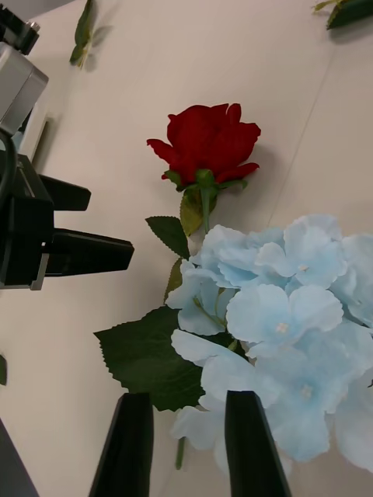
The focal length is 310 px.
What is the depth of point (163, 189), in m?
0.339
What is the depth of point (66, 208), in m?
0.286
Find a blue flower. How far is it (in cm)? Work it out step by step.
Position in the image: (270, 318)
Endpoints: (231, 333), (328, 291)
Size in the image = sqrt((328 - 231)**2 + (333 - 291)**2) = 106 px
Actual size ~ 4.9 cm
Depth = focal length * actual size / size in the image = 310 * 4.9 / 106 = 14.3 cm
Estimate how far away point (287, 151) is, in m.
0.255
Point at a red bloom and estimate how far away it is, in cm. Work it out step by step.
Position in the image: (219, 140)
Endpoints: (153, 149), (256, 140)
Size in the image = sqrt((256 - 153)**2 + (149 - 140)**2) = 103 px
Actual size ~ 8.3 cm
Depth = focal length * actual size / size in the image = 310 * 8.3 / 103 = 25.0 cm
